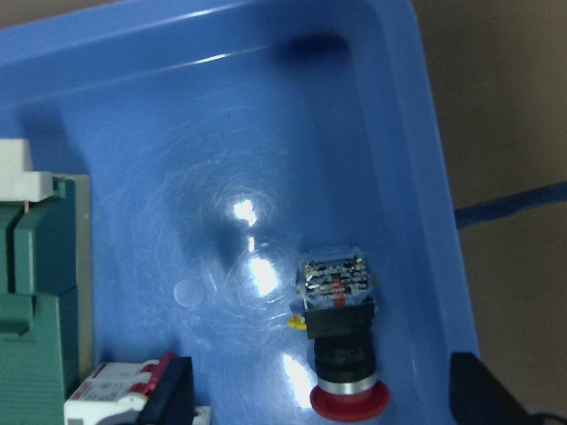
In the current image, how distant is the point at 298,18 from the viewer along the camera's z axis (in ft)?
0.563

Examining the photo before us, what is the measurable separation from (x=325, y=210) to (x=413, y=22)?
8.3 cm

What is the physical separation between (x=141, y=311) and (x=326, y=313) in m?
0.086

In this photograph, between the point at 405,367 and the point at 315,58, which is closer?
the point at 315,58

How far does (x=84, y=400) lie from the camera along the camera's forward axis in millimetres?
175

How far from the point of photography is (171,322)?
0.197m

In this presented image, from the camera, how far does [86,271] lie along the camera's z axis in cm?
19.1

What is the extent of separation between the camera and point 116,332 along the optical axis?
19.7 cm

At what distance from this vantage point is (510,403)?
0.366 ft

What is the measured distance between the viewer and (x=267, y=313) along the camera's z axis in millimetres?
196

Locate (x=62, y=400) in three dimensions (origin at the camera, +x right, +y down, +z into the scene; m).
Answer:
(-0.093, 0.079, 0.176)

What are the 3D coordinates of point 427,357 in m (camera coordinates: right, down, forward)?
(0.067, 0.067, 0.194)

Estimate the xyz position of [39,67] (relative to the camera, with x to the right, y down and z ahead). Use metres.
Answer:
(-0.097, -0.058, 0.167)

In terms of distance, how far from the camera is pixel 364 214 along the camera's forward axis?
0.188 metres

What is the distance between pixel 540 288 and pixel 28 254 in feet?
0.734

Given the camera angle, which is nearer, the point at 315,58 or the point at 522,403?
the point at 315,58

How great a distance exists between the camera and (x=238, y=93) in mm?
179

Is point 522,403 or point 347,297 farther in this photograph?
point 522,403

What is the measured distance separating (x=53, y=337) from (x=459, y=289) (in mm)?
170

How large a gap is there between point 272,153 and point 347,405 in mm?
115

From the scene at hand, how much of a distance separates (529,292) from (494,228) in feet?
0.119
